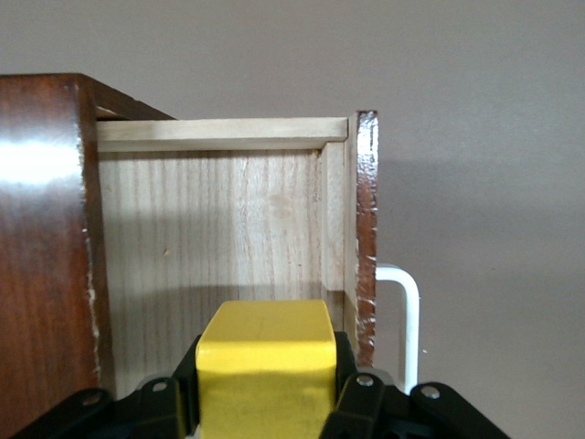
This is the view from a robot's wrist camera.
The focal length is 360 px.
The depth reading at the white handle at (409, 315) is twenty centimetres.
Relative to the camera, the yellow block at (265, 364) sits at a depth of twelve centimetres.
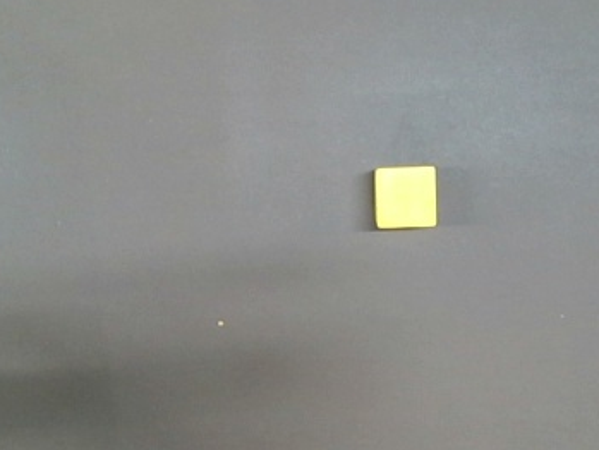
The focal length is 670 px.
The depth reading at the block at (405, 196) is fifty-five centimetres.
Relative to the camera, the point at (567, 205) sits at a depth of fifty-seven centimetres.
